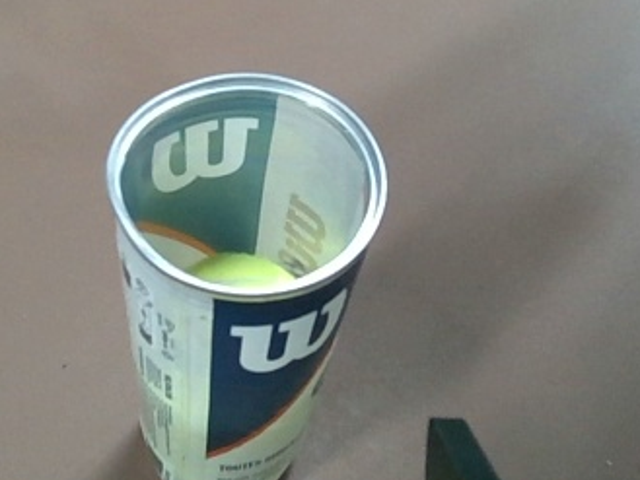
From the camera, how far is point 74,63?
19.53 inches

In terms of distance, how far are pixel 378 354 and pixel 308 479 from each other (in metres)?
0.076

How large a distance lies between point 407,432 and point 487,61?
28.9 cm

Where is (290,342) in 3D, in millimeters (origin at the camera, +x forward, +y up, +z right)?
(214, -28, -9)

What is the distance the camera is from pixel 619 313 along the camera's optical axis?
0.445 m

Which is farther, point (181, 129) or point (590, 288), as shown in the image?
point (590, 288)

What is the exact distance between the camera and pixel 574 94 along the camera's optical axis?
1.786 feet

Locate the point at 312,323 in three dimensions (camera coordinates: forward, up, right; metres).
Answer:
(0.211, -0.023, -0.003)

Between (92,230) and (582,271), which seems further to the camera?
(582,271)

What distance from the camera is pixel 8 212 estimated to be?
0.424 metres

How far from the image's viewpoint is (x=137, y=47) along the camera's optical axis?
1.682ft

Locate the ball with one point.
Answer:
[242, 271]

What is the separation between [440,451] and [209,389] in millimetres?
105

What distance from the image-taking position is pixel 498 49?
56.0 centimetres

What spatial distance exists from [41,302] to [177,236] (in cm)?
18.4

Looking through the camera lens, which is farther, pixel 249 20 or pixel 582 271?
pixel 249 20

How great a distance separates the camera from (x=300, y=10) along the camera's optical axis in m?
0.556

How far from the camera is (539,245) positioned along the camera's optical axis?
0.465m
